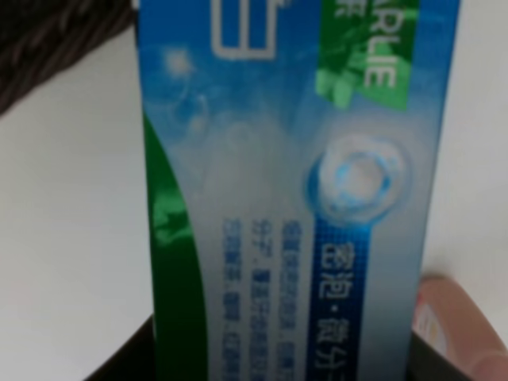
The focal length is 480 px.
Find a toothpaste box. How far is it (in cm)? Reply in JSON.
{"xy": [294, 111], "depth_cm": 7.4}
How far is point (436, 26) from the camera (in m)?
0.069
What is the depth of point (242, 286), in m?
0.081
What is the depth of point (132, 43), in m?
0.249
